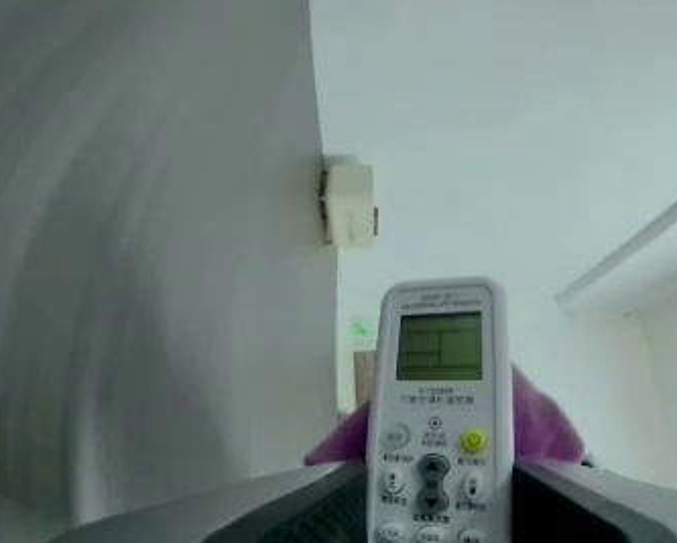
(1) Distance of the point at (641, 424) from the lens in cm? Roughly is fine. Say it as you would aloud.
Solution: One hundred thirty-three centimetres
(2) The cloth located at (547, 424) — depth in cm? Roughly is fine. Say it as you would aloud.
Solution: Eight centimetres
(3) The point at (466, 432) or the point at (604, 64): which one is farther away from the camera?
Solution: The point at (604, 64)
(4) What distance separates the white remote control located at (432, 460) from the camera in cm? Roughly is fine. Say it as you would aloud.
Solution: Eight centimetres
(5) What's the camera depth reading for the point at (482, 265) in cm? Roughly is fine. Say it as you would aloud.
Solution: One hundred thirty centimetres
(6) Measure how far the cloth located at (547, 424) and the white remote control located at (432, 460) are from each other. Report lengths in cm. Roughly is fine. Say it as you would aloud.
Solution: Five centimetres
